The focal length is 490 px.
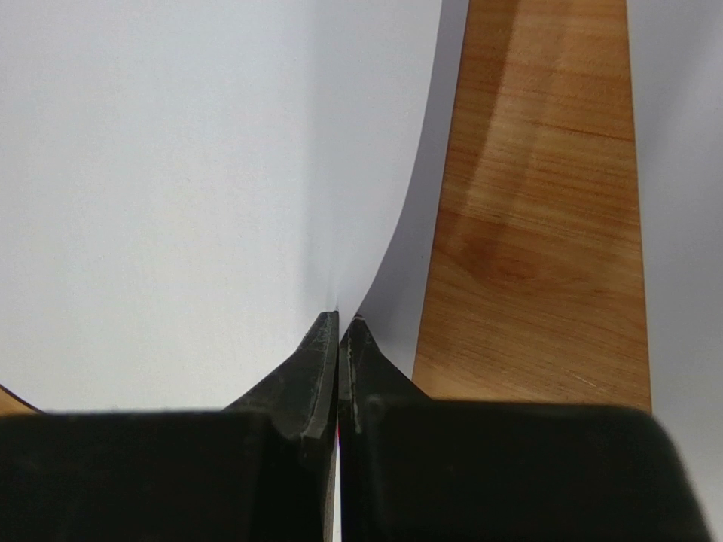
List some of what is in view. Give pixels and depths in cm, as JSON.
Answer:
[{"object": "sheet", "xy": [146, 170], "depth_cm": 16.5}]

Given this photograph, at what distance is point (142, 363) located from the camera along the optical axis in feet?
0.728

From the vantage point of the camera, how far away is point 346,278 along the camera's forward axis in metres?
0.149

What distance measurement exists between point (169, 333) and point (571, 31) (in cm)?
17.8

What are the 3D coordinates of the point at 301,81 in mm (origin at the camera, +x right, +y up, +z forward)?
(-16, 50, 126)

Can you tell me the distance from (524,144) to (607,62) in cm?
2.2

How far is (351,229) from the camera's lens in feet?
0.460

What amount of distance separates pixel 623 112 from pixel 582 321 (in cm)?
5.0

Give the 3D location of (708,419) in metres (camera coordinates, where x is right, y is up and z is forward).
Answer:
(0.084, -0.036, 0.121)

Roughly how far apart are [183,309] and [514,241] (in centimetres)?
13.1

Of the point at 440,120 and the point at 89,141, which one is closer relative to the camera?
the point at 440,120

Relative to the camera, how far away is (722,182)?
9.8 cm

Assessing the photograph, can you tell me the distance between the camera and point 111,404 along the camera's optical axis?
0.835 feet

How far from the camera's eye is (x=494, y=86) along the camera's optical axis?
10.8 cm

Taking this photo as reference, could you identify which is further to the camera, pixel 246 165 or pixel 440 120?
pixel 246 165

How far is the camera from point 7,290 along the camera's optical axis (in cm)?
25.0

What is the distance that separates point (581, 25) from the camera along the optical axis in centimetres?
9.6
